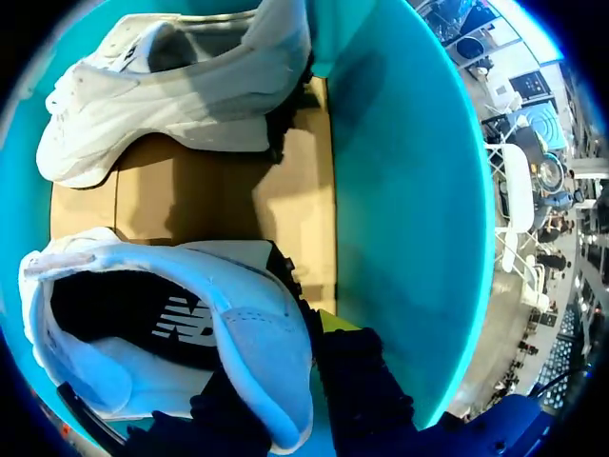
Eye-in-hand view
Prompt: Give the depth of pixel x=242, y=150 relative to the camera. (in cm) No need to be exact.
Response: 15 centimeters

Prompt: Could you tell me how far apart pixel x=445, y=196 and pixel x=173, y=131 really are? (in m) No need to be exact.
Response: 0.17 meters

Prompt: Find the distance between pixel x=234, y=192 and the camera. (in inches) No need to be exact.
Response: 6 inches

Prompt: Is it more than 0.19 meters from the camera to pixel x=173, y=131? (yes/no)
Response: no

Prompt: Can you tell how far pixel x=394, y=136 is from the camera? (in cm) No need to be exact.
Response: 10 centimeters

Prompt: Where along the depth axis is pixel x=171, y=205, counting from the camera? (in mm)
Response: 142 millimeters

